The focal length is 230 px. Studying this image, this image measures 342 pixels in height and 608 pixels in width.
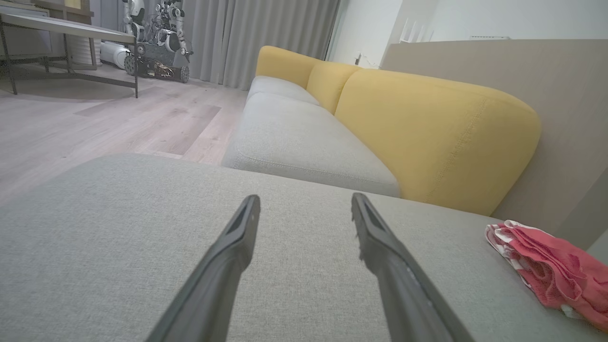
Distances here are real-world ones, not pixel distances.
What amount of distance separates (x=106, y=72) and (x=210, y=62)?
131.3 cm

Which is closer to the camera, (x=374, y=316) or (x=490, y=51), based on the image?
(x=374, y=316)

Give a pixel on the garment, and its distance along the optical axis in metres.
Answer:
(555,270), 0.298 metres

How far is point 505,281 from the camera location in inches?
13.34

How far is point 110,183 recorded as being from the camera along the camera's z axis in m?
0.33

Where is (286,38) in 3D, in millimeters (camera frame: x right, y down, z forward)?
(-248, -2056, 3311)

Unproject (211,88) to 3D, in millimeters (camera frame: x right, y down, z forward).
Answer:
(-1206, -1208, 2999)

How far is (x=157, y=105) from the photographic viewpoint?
73.07 inches

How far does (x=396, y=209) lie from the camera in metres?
0.47

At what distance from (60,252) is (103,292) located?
0.241ft

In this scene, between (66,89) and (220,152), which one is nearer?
(220,152)

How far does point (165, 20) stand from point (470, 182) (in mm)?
3513

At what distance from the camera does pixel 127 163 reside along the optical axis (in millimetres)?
398

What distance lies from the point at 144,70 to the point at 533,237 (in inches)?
135.35

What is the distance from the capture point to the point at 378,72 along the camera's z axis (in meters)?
1.26

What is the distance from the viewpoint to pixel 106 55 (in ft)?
8.55

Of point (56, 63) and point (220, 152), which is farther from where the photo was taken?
point (56, 63)

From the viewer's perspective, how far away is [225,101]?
99.97 inches
